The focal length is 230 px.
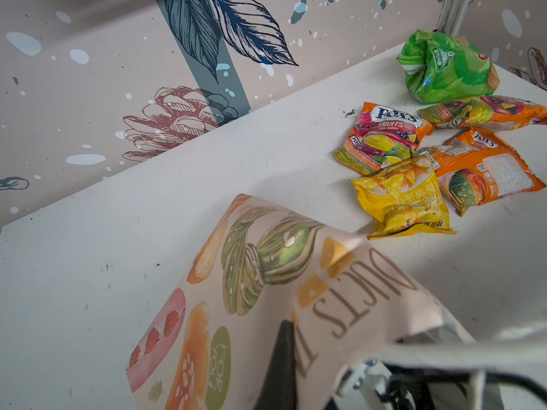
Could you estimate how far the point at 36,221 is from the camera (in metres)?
0.532

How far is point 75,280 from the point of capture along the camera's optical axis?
0.434 metres

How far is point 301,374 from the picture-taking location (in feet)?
0.223

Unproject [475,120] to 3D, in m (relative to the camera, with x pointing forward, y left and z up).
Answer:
(0.322, -0.305, 0.119)

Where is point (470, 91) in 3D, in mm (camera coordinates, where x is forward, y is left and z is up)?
(405, -375, 202)

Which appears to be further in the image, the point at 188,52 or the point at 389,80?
the point at 389,80

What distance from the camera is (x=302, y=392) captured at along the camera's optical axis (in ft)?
0.206

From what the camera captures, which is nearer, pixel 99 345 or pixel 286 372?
pixel 286 372

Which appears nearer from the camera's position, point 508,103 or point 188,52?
point 508,103

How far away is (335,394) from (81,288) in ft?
1.643

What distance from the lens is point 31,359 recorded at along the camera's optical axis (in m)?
0.381

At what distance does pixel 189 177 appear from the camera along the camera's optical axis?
0.497 metres

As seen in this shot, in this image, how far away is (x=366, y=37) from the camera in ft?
1.790

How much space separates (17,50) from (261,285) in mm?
525

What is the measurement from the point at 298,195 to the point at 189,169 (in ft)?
0.813

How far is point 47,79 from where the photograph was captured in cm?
41.5

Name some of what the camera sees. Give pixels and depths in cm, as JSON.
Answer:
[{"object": "paper bag", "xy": [249, 284], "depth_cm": 13.9}]

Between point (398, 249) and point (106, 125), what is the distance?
1.924 ft
